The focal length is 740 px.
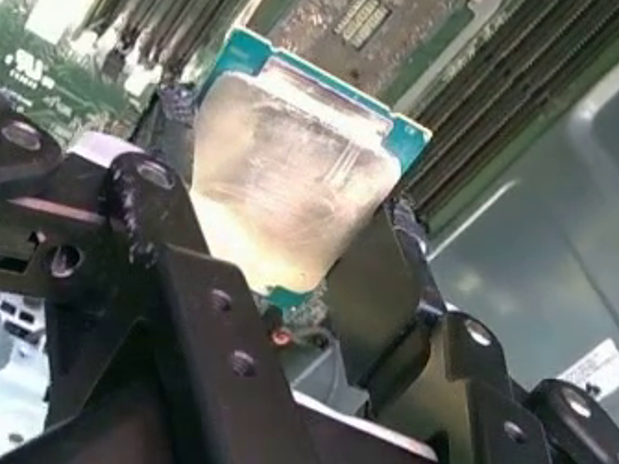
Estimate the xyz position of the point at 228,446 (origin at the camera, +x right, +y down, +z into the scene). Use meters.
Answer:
(-0.007, 0.020, 0.067)

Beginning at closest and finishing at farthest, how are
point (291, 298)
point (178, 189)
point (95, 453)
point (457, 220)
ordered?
point (95, 453)
point (178, 189)
point (291, 298)
point (457, 220)

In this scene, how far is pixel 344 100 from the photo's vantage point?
0.464ft

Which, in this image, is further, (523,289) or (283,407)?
(523,289)

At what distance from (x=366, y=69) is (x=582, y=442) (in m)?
0.198

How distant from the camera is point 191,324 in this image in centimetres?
7.9

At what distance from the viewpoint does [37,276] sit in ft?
0.331

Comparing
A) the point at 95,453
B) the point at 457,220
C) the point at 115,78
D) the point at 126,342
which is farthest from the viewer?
the point at 457,220

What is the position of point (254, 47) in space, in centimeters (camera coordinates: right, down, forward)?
(-1.0, -3.4, 13.4)

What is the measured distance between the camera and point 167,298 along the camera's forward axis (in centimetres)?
8.3

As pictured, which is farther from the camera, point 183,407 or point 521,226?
point 521,226

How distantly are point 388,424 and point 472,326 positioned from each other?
23 millimetres

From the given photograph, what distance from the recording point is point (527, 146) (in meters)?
0.310

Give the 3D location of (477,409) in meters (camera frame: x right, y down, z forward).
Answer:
(0.021, 0.023, 0.098)

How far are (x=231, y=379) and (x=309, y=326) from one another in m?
0.284

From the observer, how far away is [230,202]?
0.147m

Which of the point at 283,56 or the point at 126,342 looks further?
the point at 283,56

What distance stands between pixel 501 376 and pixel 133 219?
0.060 metres

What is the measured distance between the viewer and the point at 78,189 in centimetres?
10.7

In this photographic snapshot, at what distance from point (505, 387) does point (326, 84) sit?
0.208 ft

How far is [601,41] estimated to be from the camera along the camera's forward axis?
0.937 feet

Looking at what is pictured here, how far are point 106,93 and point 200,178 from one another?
15.7 cm

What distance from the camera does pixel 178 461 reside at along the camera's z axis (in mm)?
70
